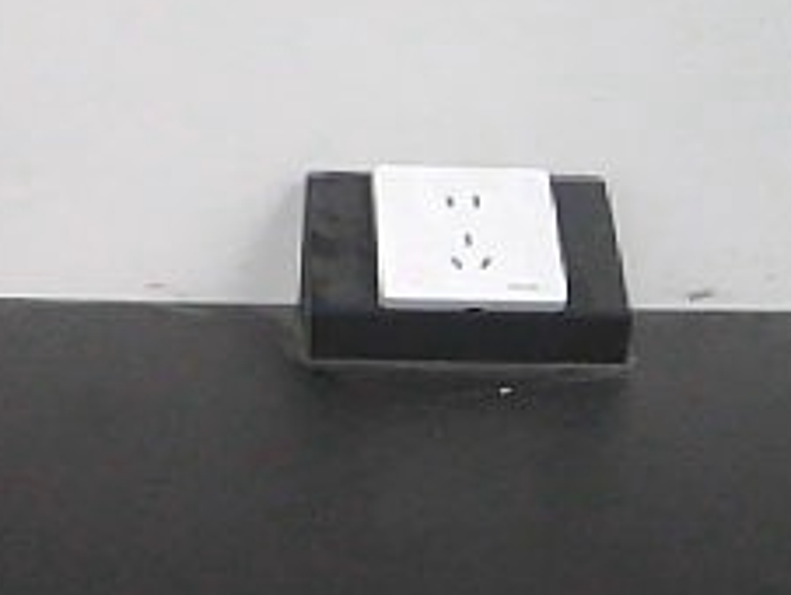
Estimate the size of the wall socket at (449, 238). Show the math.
True size: about 8.6 cm
Edges: (376, 238), (558, 238)
Size in pixels = 558 - 376 = 182 px
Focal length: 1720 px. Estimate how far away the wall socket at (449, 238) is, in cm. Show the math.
Distance from the camera = focal length * true size / size in pixels = 1720 * 8.6 / 182 = 81.3 cm
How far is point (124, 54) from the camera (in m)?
0.830
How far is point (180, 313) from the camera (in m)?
0.861
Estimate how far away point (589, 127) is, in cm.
84.5
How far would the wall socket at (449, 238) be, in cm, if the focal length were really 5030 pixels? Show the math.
Distance from the camera = focal length * true size / size in pixels = 5030 * 8.6 / 182 = 237.7 cm
